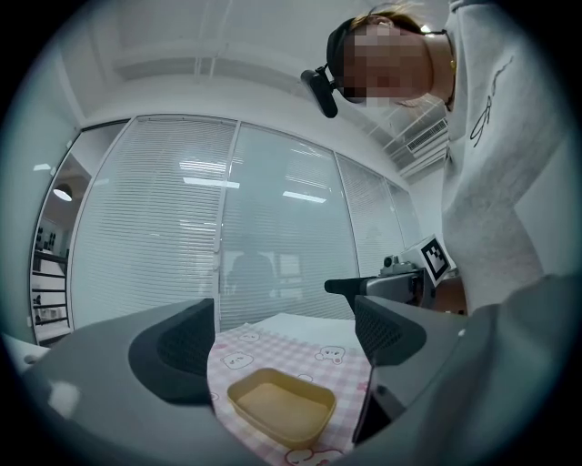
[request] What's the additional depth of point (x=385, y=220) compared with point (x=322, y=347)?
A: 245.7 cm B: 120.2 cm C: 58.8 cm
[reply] B
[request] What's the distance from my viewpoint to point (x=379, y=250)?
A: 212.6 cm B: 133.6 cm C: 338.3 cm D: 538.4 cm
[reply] B
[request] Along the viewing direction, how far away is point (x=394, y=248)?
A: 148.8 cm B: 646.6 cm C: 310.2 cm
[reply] A
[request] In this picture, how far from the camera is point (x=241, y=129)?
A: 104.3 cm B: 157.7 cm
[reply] A
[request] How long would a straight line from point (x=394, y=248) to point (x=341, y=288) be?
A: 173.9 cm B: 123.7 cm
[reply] A
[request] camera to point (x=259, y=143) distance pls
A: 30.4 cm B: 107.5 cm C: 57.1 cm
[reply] B
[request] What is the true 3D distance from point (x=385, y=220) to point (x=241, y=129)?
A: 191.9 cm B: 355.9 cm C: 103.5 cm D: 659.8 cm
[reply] A
